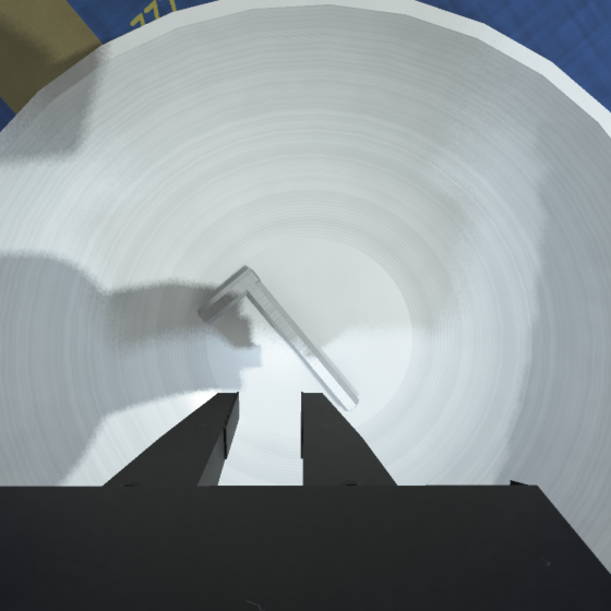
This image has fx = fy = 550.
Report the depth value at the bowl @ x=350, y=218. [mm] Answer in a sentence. Along the camera's viewing axis, the bowl @ x=350, y=218 is 187 millimetres out.
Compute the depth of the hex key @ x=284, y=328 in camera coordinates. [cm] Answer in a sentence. Seen from the camera, the hex key @ x=284, y=328 lies at a depth of 19.0 centimetres.
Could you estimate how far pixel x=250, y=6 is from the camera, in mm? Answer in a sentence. In camera coordinates, pixel x=250, y=6 has a depth of 110 millimetres.
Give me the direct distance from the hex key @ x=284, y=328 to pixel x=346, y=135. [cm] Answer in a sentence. Between the hex key @ x=284, y=328 and pixel x=346, y=135, the distance is 6.7 centimetres.
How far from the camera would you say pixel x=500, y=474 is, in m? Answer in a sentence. In this image, the depth of pixel x=500, y=474 is roughly 0.180 metres.
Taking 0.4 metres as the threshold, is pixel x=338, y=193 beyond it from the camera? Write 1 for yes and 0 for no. 0
